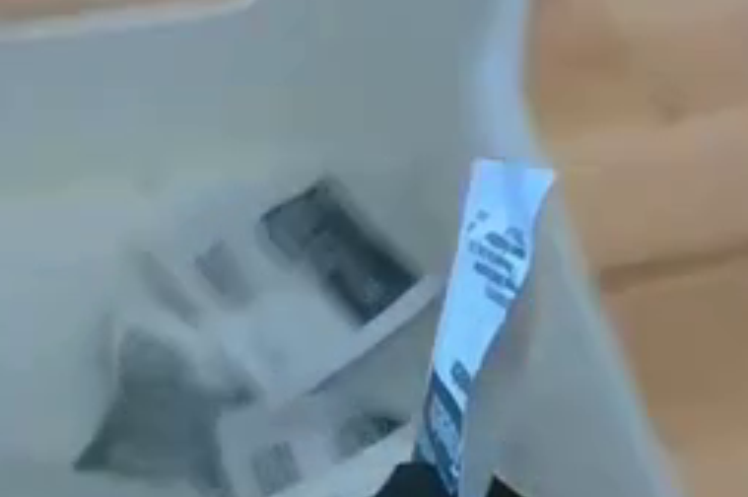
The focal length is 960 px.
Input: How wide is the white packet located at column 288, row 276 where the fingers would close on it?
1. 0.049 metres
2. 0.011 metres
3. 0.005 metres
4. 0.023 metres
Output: 1. 0.049 metres
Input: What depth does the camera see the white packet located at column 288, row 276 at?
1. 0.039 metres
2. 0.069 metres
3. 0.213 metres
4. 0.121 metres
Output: 3. 0.213 metres
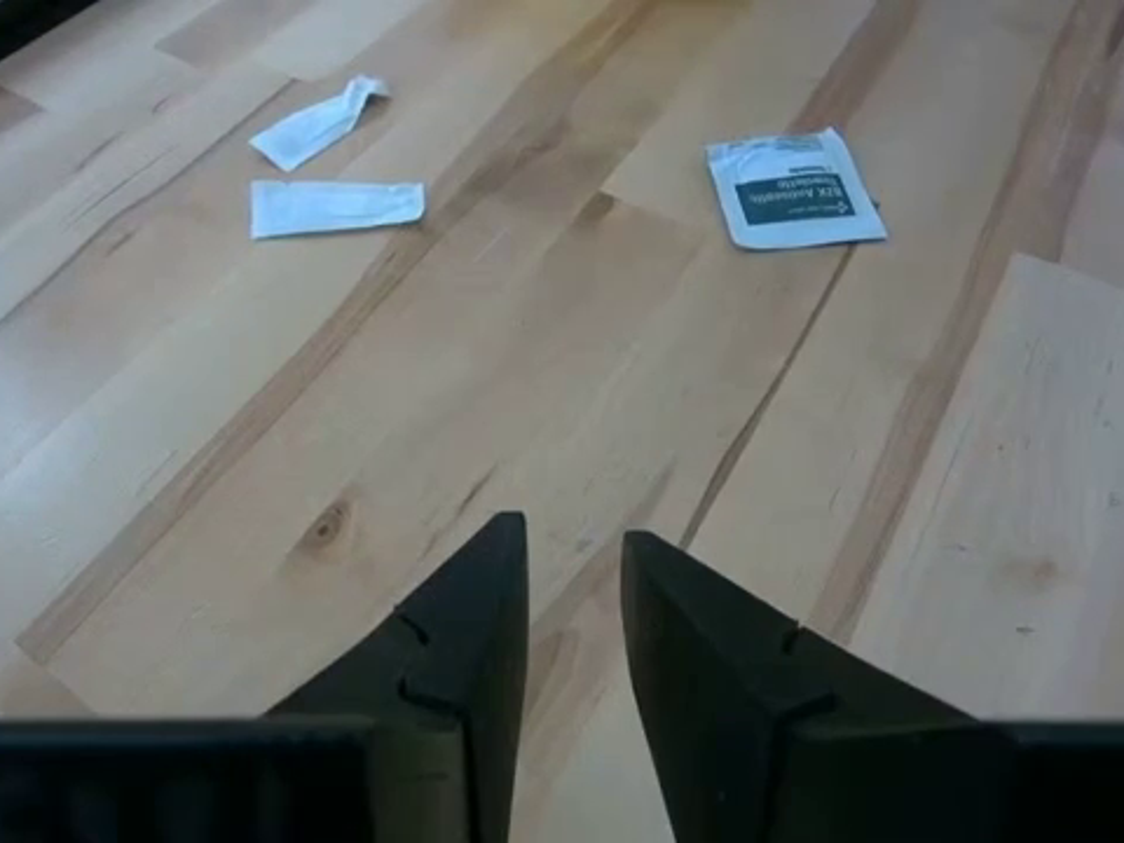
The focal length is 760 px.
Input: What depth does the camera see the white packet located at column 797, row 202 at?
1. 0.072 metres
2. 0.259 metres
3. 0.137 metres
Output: 2. 0.259 metres
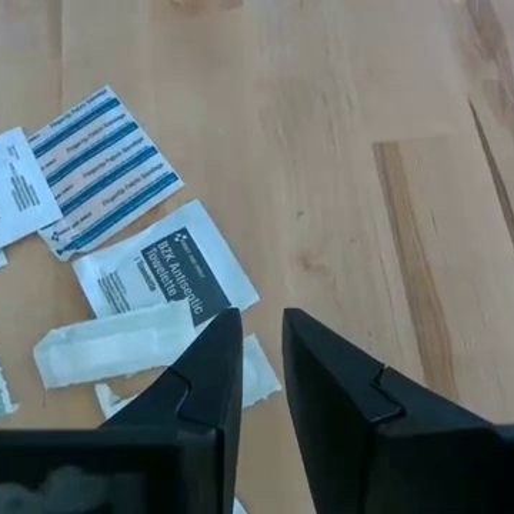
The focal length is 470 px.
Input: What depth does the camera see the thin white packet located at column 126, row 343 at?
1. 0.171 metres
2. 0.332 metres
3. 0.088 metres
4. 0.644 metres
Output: 1. 0.171 metres
